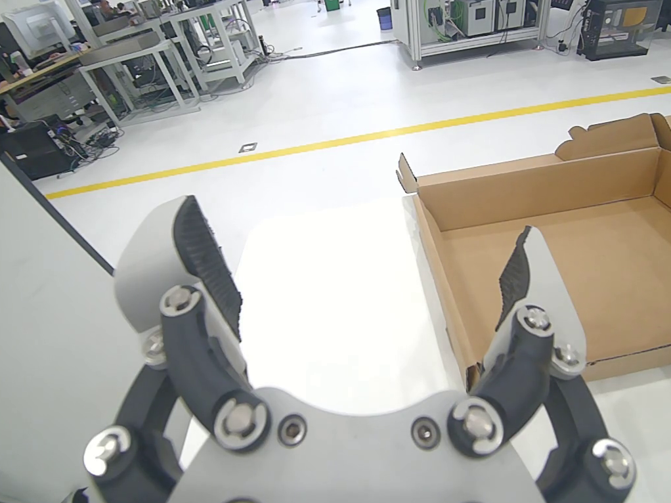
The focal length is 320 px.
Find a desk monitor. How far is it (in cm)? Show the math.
Position in the image: (43, 26)
Edge pixels: (33, 4), (46, 50)
Apparent size = √((46 - 33)² + (50 - 4)²) = 48 px
Physical size ≈ 44.6 cm
Distance = focal length × physical size / apparent size = 320 × 44.6 / 48 = 297.3 cm
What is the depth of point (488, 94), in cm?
227.9
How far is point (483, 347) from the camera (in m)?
0.290
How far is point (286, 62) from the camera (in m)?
3.854
